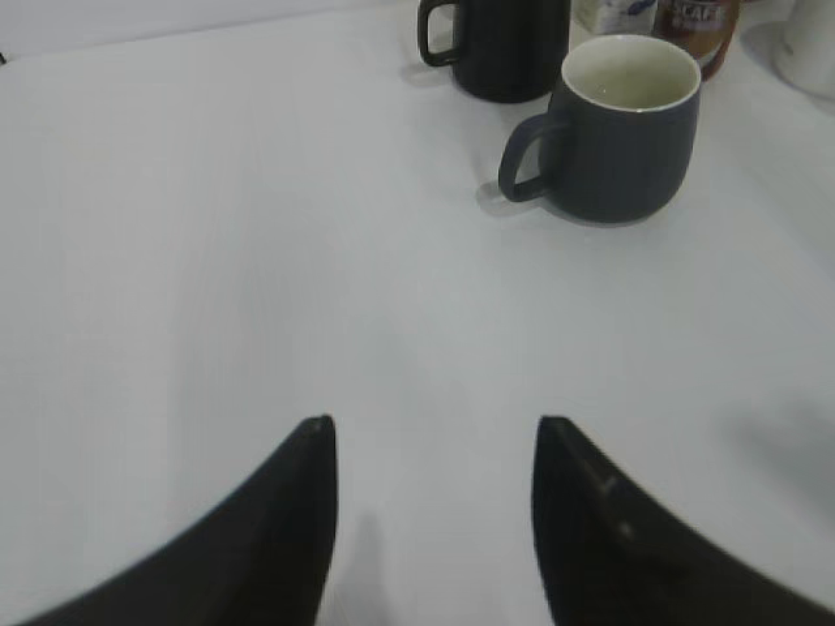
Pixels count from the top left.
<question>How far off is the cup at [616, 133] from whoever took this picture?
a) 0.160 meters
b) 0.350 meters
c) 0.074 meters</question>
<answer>b</answer>
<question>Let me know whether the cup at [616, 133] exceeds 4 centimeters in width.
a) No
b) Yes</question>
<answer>b</answer>
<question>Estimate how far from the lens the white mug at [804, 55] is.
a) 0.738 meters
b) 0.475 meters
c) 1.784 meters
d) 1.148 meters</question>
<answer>b</answer>
